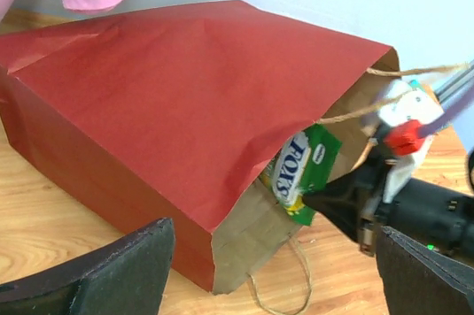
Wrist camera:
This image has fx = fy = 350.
Query: For the paper bag at pixel (156, 112), the stationary target, which direction must the green packet at pixel (299, 170) be moved horizontally in the image?
Result: left
Query: To get the green packet at pixel (299, 170) to the paper bag at pixel (156, 112), which way does it have to go in the frame: down or up?
Result: up
Query: Would a 7.5 cm advance of the gripper push its fingertips past the spot where they're even with the green packet at pixel (299, 170)?
Result: no
